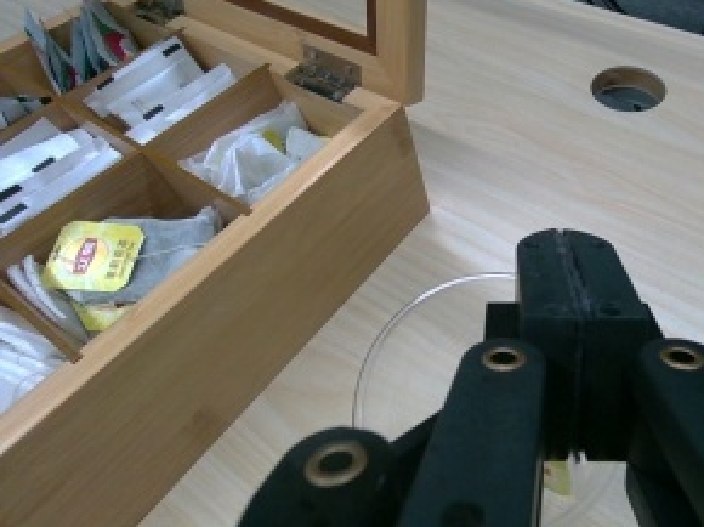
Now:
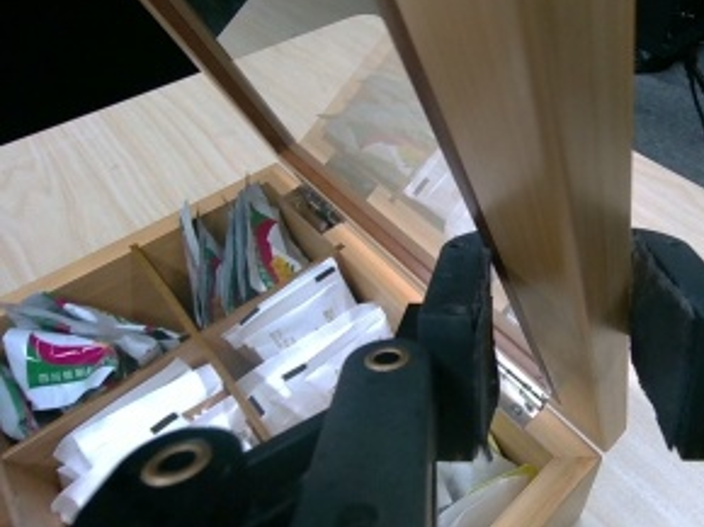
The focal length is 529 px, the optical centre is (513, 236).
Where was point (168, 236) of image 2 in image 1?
[18, 49]
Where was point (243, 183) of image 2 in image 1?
[85, 4]
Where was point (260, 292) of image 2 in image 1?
[112, 65]
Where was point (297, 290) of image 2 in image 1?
[147, 62]
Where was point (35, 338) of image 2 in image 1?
out of view
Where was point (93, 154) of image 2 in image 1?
out of view
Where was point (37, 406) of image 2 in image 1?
out of view
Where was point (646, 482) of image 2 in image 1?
[484, 182]
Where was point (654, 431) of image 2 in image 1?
[490, 150]
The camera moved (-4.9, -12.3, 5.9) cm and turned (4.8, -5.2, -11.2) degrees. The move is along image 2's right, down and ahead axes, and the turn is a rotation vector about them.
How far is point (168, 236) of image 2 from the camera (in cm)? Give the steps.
In image 1: (18, 49)
Lens distortion: small
With the camera's turn undone = (18, 49) rotated by (-4.8, 5.2, 11.2) degrees = (150, 30)
Shift in y = 30 - 236 = -206 px
Pixels from centre = 30 - 236 = -206 px
Depth = (focal length * move down - pixels from centre * move ahead) / shift = (529 * (-12.3) - (-206) * 5.9) / (-206) = (-6506.7 - (-1215.4)) / (-206) = -5291.3 / (-206) = 25.7 cm
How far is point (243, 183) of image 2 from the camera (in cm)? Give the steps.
In image 1: (85, 4)
Lens distortion: small
With the camera's turn undone = (85, 4) rotated by (-4.8, 5.2, 11.2) degrees = (215, 1)
Shift in y = 1 - 183 = -182 px
Pixels from centre = 1 - 236 = -235 px
Depth = (focal length * move down - pixels from centre * move ahead) / shift = (529 * (-12.3) - (-235) * 5.9) / (-182) = (-6506.7 - (-1386.5)) / (-182) = -5120.2 / (-182) = 28.1 cm
